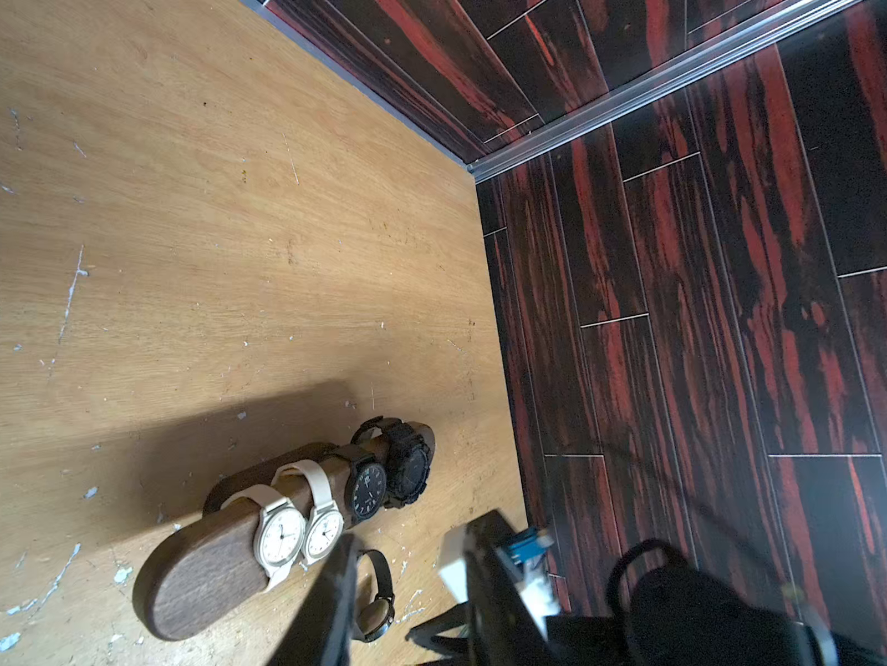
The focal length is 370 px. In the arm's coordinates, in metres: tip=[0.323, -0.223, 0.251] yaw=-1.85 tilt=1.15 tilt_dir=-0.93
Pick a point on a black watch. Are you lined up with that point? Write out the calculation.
Black watch: pixel (367, 482)
Where the gripper would land if lowered vertically: (94, 511)
Offset right in the picture ≈ 0.143 m
Offset up in the picture ≈ 0.015 m
Picture right, in the arm's axes = (cos(yaw), sin(yaw)) = (cos(-1.85), sin(-1.85)) = (-0.276, -0.961)
Picture up, in the arm's axes = (-sin(yaw), cos(yaw)) = (0.961, -0.276)
Move = offset right · picture right + offset up · picture up = 0.143 · (-0.276, -0.961) + 0.015 · (0.961, -0.276) = (-0.025, -0.142) m
Goal = tip + move = (0.323, -0.223) + (-0.025, -0.142) = (0.298, -0.365) m
Distance to move = √((-0.025)² + (-0.142)²) = 0.144 m
Lined up (within 0.02 m)? 0.144 ≥ 0.02, so no
